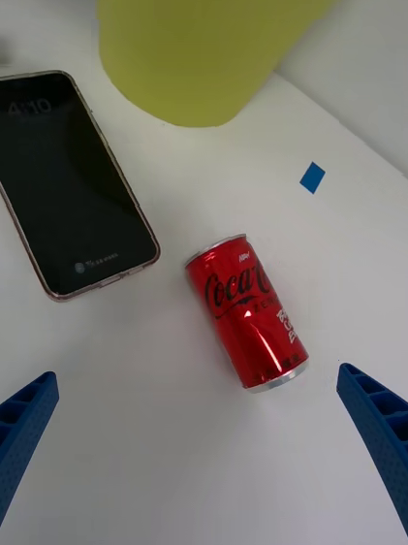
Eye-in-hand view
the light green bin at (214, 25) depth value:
10.0 inches
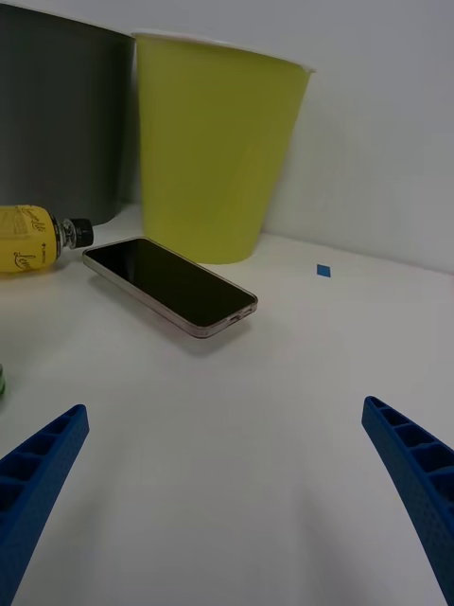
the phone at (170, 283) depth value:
13.0 inches
